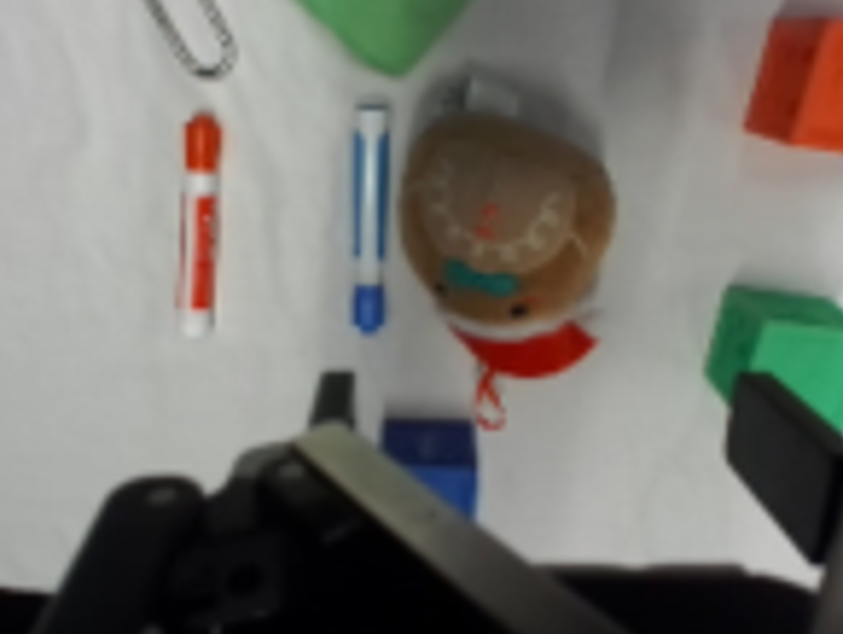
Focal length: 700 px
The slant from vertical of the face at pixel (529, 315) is 65 deg.
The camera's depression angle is 70 deg.
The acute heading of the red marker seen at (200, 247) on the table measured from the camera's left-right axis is 80 deg.
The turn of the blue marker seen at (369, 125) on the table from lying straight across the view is 88 deg.
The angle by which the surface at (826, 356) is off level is 3 deg.
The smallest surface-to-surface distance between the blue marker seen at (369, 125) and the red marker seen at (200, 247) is 7.2 centimeters.
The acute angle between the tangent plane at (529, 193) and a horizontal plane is 21 deg.
